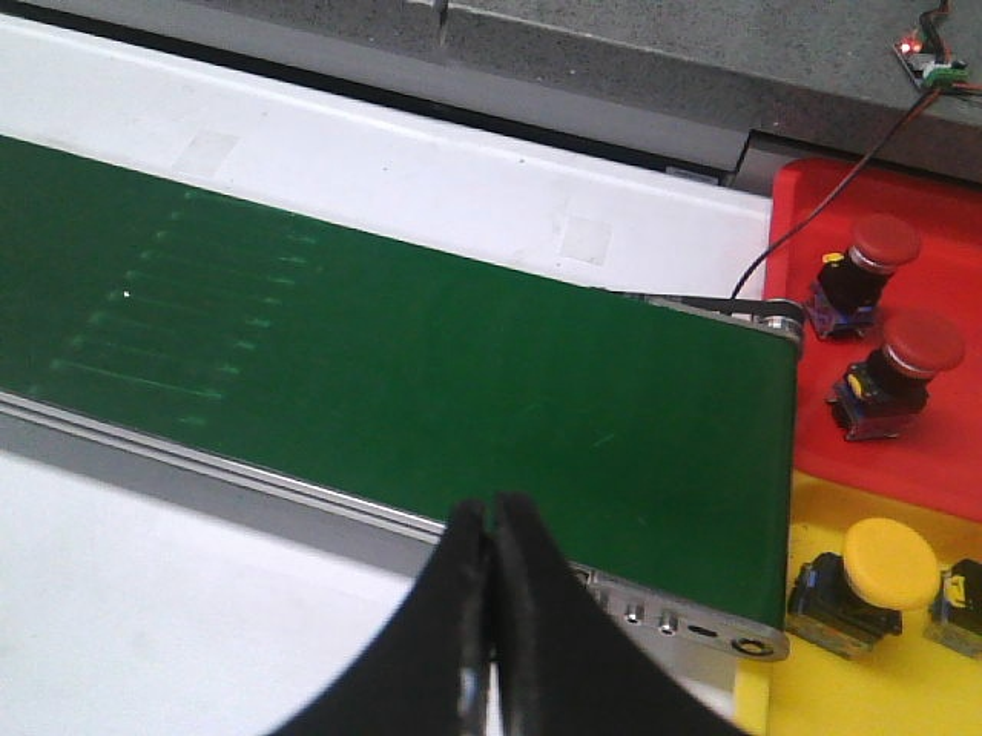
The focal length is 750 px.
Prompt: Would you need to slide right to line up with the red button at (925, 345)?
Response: Yes

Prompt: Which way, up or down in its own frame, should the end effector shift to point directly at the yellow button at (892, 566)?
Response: down

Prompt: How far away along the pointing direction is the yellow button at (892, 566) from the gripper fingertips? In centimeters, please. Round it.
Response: 16

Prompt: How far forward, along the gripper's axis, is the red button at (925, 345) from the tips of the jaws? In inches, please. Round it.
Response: 10

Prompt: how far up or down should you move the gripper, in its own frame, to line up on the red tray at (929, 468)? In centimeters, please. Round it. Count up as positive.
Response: -14

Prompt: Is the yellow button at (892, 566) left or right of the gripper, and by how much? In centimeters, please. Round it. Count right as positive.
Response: 16

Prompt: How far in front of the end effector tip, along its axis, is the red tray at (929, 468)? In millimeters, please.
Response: 272

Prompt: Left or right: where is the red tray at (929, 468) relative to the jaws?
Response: right

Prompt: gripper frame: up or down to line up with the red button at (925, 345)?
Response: down

